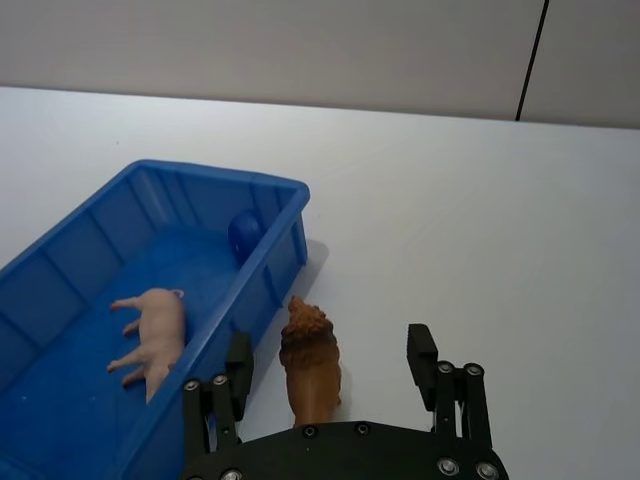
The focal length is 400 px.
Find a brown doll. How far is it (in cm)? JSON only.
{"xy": [308, 358], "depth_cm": 21.1}
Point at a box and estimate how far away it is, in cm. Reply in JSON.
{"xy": [221, 173], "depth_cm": 32.9}
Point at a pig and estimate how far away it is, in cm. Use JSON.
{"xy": [153, 331], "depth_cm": 26.8}
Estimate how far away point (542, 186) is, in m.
0.381
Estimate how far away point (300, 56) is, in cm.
52.0
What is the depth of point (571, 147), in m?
0.420
